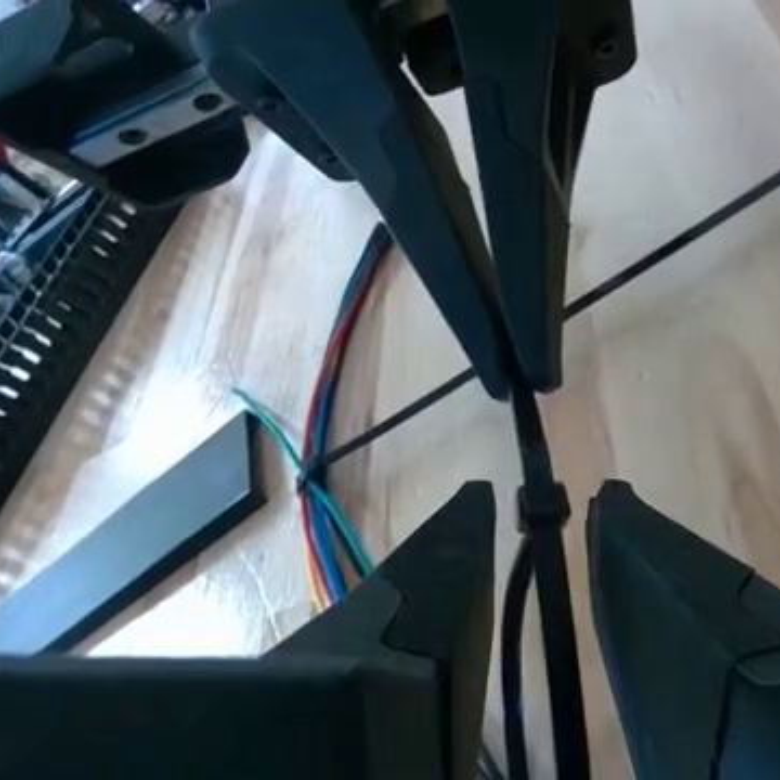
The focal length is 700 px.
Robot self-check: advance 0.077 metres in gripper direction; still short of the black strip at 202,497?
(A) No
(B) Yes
(B) Yes
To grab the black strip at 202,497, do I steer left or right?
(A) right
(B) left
(B) left
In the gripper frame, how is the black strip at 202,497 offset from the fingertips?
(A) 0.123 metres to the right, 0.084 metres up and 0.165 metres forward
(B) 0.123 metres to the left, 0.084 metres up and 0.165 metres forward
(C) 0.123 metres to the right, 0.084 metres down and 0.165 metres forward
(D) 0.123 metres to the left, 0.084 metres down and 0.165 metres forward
(D) 0.123 metres to the left, 0.084 metres down and 0.165 metres forward
